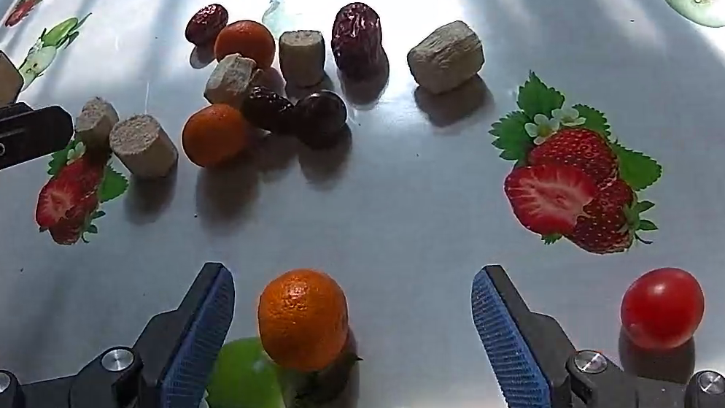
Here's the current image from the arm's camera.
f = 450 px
Q: Which half of a non-mirrored copy of this photo contains the cherry tomato located at (663, 306), right or left?
A: right
Q: After a vertical flip (top swapped with bottom), which half of the image would the cherry tomato located at (663, 306) be in, right or left?
A: right
